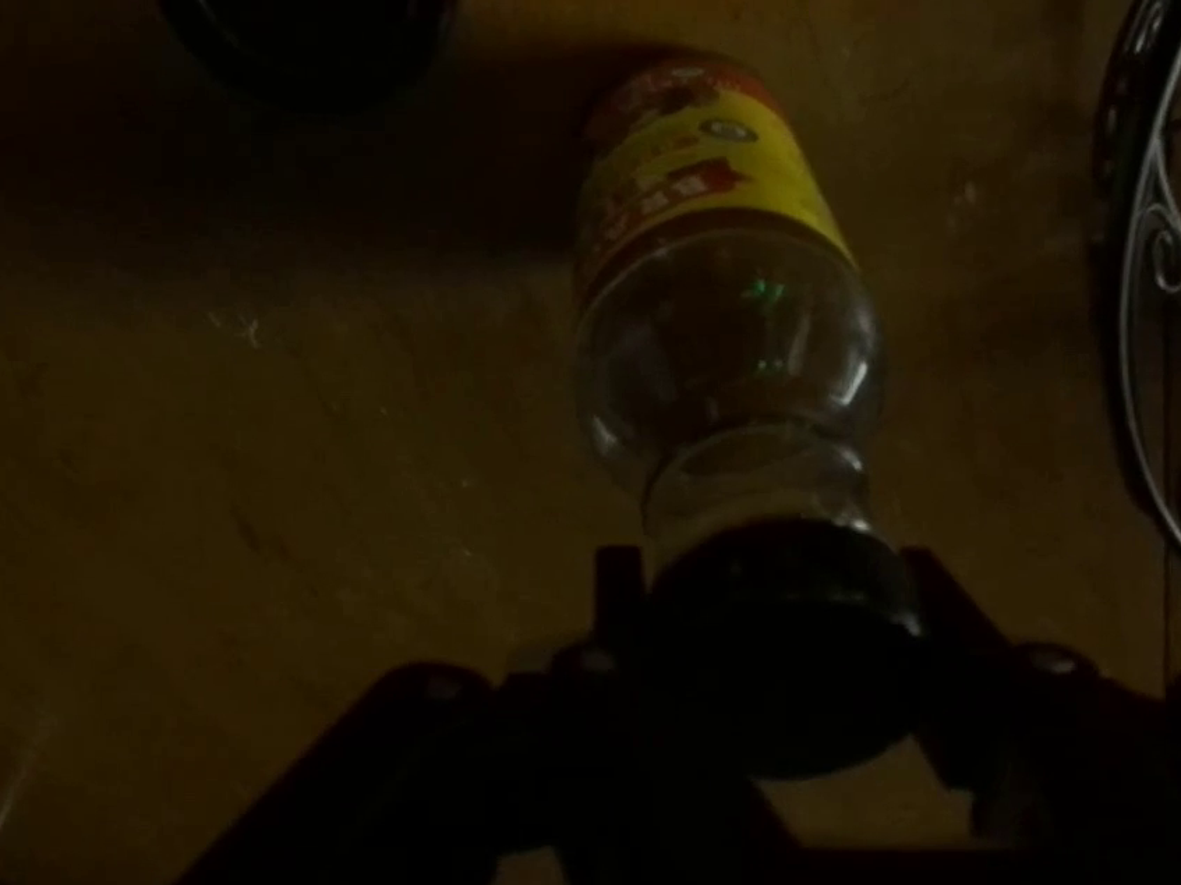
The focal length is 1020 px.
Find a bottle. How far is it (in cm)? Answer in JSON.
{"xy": [729, 336], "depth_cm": 17.8}
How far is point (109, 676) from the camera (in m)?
0.439
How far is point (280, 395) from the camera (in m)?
0.346
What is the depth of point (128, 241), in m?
0.313
